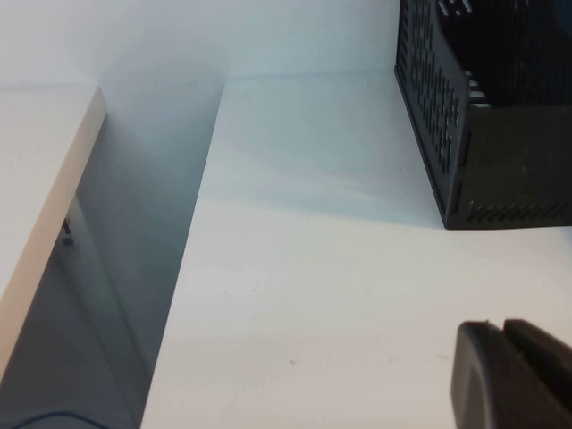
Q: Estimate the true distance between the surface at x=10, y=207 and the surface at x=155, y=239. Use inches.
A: 11.7 in.
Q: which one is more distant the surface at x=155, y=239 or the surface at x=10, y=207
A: The surface at x=155, y=239.
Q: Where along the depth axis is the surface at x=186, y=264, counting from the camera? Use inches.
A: 14.1 in.
